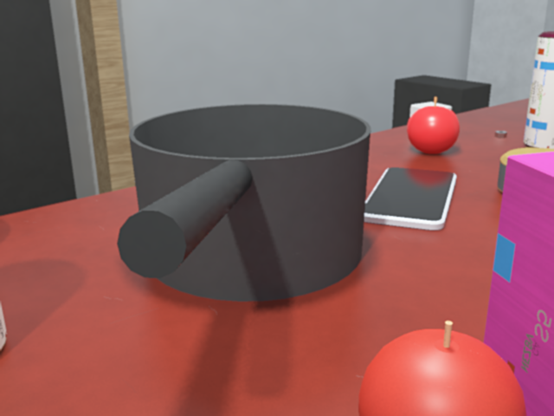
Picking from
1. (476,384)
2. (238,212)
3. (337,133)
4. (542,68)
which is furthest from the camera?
(542,68)

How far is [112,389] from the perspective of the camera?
300mm

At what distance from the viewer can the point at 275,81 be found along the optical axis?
2.735 metres

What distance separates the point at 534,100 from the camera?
697 mm

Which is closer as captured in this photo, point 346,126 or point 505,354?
point 505,354

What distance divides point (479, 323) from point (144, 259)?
0.239 m

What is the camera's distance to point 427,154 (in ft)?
2.294

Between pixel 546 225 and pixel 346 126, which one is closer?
pixel 546 225

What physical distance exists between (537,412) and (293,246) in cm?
16.6

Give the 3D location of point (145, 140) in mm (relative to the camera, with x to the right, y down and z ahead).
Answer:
(-98, -50, 445)

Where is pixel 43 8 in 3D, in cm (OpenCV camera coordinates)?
(-79.2, -67.7, 201.9)

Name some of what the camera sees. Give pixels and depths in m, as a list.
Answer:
- pot (277,214): 0.361 m

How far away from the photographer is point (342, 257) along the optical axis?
0.400 meters

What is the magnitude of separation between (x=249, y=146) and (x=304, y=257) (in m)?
0.164

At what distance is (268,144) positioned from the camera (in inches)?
20.14

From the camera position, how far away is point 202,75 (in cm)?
264.1

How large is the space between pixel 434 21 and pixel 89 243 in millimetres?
2687

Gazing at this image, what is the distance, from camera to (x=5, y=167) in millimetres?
2082
